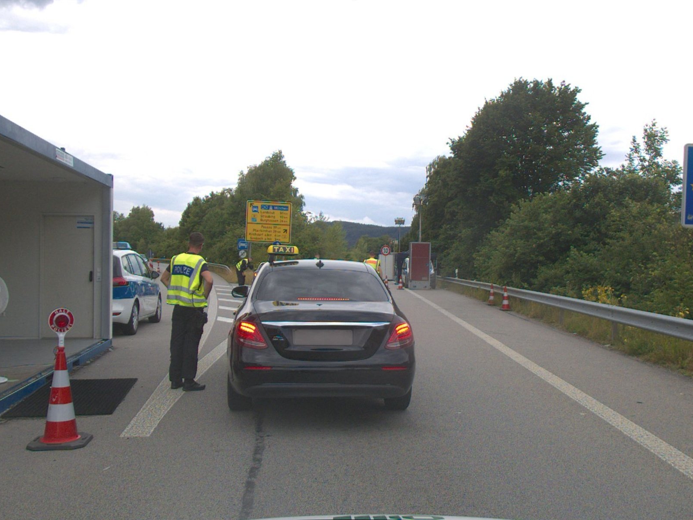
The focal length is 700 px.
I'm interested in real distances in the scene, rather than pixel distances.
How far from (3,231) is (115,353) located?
280cm

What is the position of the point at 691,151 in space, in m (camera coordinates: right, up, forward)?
(6.45, 1.93, 13.04)

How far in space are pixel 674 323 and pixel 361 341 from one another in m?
6.89

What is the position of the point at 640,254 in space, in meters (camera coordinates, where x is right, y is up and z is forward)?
(8.19, 0.15, 19.40)

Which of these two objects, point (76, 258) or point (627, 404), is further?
point (76, 258)

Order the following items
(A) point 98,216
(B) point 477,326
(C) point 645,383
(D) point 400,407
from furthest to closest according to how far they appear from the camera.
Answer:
(B) point 477,326, (A) point 98,216, (C) point 645,383, (D) point 400,407

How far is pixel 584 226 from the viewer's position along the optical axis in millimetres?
23771

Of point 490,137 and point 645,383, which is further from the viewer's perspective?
point 490,137

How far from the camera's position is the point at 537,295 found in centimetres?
2039

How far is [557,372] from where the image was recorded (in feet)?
32.1

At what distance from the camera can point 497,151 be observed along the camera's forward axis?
4442 centimetres

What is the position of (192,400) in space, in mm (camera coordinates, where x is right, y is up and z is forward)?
(-1640, -1431, 7500)

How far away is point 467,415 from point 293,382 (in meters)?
1.99

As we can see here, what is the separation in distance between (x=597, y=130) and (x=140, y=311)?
1291 inches

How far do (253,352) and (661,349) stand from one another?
25.9 ft

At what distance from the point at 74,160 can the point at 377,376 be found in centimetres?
557

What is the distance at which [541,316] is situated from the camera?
65.5 ft

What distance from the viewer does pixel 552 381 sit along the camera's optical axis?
8.94 meters

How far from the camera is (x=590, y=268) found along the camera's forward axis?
20.1 meters

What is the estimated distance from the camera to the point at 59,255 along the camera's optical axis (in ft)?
38.8

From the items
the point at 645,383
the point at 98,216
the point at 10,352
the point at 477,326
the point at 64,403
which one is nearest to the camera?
the point at 64,403

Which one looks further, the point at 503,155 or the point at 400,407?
the point at 503,155

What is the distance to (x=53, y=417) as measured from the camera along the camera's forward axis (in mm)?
5678
